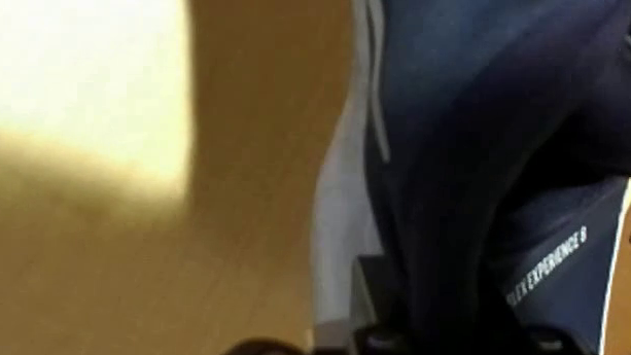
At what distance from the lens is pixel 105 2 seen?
0.272m

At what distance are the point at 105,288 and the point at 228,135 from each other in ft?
0.261

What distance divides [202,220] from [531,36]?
212 millimetres

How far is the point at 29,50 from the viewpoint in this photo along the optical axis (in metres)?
0.267

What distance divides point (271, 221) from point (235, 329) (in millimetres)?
52

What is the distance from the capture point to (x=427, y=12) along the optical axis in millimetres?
124

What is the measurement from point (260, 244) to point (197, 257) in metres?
0.028

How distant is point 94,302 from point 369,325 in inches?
7.74

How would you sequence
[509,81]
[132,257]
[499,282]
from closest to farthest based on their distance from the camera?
[509,81]
[499,282]
[132,257]

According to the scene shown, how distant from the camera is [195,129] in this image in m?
0.296

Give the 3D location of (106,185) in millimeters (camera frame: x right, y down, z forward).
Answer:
(-81, 3, 289)

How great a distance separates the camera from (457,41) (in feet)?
0.394

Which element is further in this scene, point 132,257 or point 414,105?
point 132,257

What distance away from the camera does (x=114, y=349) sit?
1.014ft

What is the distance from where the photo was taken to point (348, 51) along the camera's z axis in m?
0.310

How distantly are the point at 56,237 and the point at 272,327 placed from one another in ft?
0.339

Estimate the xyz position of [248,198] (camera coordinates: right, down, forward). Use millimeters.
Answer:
(-28, 9, 313)

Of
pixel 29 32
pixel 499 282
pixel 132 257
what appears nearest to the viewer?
pixel 499 282

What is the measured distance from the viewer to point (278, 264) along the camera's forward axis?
0.326 metres

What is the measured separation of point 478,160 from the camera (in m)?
0.121

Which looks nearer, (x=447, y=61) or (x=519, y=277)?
(x=447, y=61)

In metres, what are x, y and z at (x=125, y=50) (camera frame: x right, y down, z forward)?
(-0.070, -0.046, 0.279)

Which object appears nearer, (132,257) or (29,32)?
(29,32)
